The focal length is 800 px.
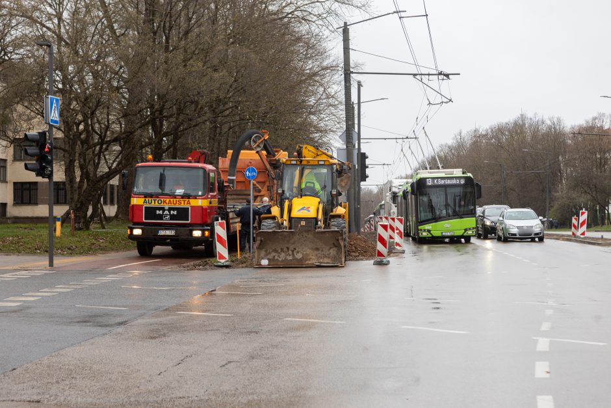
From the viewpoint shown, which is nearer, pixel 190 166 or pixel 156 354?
pixel 156 354

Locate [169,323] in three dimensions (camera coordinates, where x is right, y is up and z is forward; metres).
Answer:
(-1.79, -1.56, 10.51)

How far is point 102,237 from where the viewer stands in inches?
1254

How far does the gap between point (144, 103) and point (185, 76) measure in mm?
2661

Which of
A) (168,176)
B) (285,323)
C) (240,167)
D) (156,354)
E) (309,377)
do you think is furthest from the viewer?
(240,167)

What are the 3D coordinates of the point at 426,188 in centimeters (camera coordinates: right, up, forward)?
(515, 67, 3419)

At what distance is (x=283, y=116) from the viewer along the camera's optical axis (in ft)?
109

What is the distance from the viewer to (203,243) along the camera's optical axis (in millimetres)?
25047

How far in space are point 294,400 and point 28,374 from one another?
273 centimetres

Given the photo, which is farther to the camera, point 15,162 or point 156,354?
point 15,162

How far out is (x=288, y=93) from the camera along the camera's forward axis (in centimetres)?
3259

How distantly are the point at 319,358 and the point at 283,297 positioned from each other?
5530 mm

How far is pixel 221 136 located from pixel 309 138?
4.18 meters

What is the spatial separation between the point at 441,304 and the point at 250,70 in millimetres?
19301

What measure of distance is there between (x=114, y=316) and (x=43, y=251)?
54.6ft

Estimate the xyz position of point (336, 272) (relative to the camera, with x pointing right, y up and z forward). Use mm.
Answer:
(708, -1581, 18375)

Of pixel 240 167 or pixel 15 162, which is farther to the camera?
pixel 15 162

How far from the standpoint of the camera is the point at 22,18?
29.1m

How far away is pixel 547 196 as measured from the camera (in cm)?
6338

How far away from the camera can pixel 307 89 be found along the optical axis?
115 ft

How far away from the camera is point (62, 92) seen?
28859mm

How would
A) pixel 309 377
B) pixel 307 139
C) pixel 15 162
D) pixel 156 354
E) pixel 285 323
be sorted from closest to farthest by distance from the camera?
1. pixel 309 377
2. pixel 156 354
3. pixel 285 323
4. pixel 307 139
5. pixel 15 162

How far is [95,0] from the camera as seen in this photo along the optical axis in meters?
30.4
